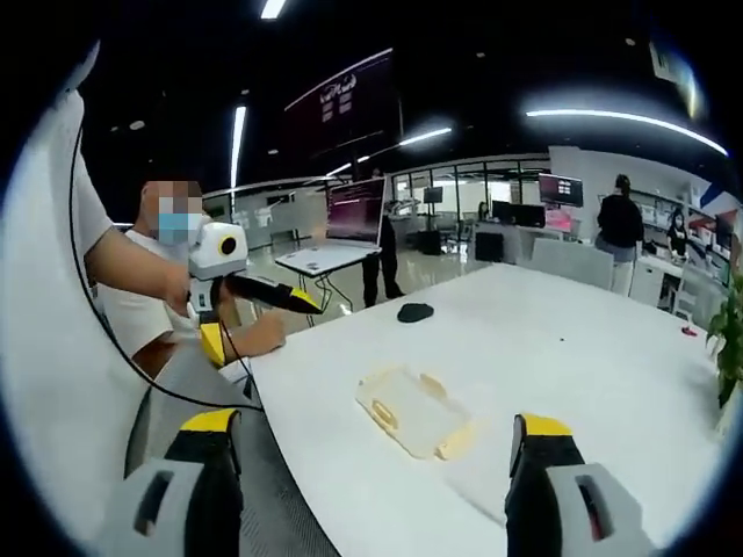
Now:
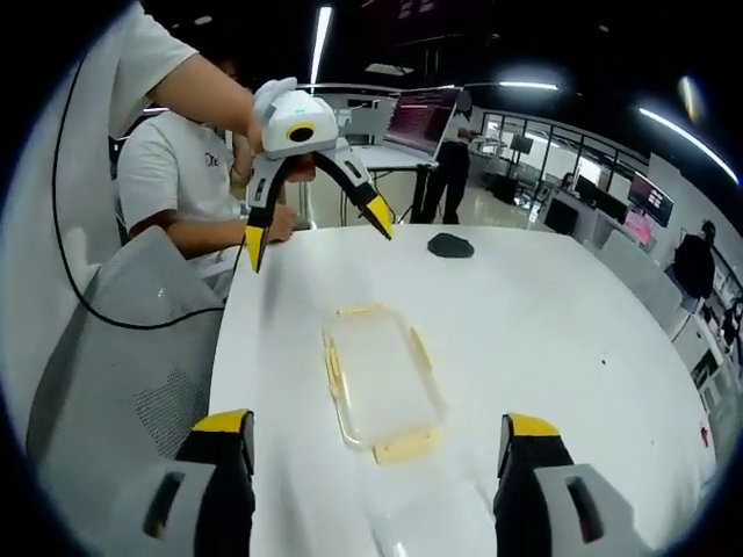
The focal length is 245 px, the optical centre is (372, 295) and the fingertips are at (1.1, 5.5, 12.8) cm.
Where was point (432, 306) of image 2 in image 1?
[425, 357]
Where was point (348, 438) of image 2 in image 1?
[415, 454]
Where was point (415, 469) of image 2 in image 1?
[470, 451]
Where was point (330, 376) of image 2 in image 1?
[382, 423]
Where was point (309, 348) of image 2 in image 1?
[352, 414]
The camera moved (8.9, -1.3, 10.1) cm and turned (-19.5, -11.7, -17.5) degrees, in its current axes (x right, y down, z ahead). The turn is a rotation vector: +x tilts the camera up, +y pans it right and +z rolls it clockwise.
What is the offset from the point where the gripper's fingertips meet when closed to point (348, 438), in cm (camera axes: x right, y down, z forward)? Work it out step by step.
Match in image 1: (415, 454)
Lens distortion: significant, but it mostly cancels in the depth
Corrected for the turn = (415, 454) rotated by (19.5, 11.7, 17.5) degrees = (425, 370)
Parallax in x = 425 − 348 = 77 px
Pixels from centre = 425 − 372 = 53 px
Depth = (focal length × move right − pixels from centre × move ahead) / parallax = (245 × 8.9 − 53 × 10.1) / 77 = (2180.5 − 535.3) / 77 = 1645.2 / 77 = 21.4 cm
Right of the camera ≈ -2.3 cm
Down from the camera ≈ 14.2 cm
Offset = (right, down, depth) − fingertips = (-2.3, 14.2, 21.4) − (1.1, 5.5, 12.8) = (-3.4, 8.7, 8.6) cm
Between the fingers? no
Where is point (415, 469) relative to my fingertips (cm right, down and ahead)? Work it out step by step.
Match in image 1: (470, 451)
Lens distortion: too large to triangulate
Depth by eye ≈ 18.5 cm
Right of the camera ≈ 4.0 cm
Down from the camera ≈ 16.3 cm
Offset = (right, down, depth) − fingertips = (4.0, 16.3, 18.5) − (1.1, 5.5, 12.8) = (2.9, 10.8, 5.7) cm
Between the fingers? no
